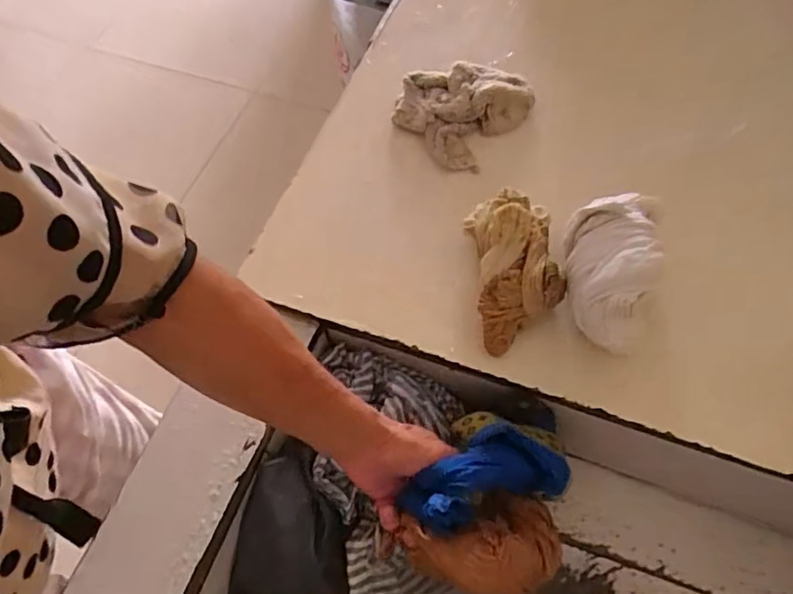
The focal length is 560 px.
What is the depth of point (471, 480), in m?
0.43
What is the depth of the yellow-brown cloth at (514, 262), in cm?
50.8
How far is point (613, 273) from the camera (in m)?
0.45
